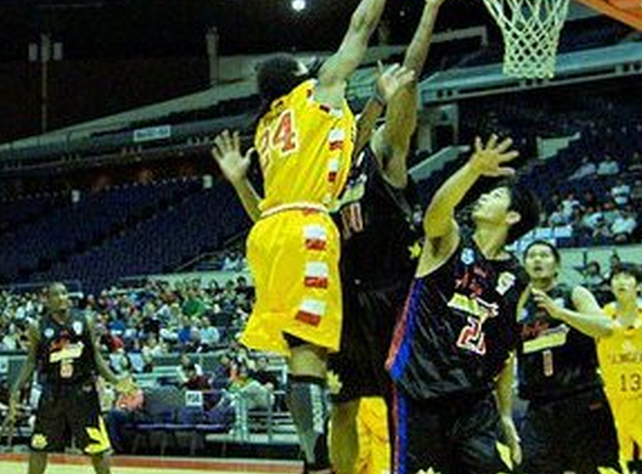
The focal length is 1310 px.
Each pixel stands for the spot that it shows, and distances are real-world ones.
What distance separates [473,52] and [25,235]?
1162 cm

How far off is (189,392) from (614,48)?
12.8 m

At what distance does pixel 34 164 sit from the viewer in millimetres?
34833

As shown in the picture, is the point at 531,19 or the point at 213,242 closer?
the point at 531,19

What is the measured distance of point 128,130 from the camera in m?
33.4

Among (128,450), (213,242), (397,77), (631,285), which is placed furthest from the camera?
(213,242)

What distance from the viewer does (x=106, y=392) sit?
17.7 metres

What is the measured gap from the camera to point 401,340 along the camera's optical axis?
5215 millimetres

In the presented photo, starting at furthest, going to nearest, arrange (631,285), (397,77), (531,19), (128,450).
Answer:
(128,450) → (531,19) → (631,285) → (397,77)

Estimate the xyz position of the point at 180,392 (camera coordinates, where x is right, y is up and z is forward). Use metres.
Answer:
(-1.83, -2.02, 17.19)

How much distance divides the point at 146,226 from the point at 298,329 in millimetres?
24520

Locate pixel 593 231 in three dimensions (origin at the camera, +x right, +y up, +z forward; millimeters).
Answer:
(4504, 94, 21581)

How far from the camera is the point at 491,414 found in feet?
17.2

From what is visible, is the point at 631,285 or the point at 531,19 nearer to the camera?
the point at 631,285

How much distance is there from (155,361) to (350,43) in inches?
555

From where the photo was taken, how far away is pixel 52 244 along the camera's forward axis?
3050 centimetres

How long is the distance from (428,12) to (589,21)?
2431 cm

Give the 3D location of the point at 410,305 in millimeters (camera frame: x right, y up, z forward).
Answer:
(360, -273, 5276)

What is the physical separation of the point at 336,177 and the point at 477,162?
94cm

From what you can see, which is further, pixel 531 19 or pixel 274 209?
pixel 531 19

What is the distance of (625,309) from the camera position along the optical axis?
8008 mm

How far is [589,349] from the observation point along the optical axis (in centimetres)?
711

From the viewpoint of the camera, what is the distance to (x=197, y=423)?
16813mm
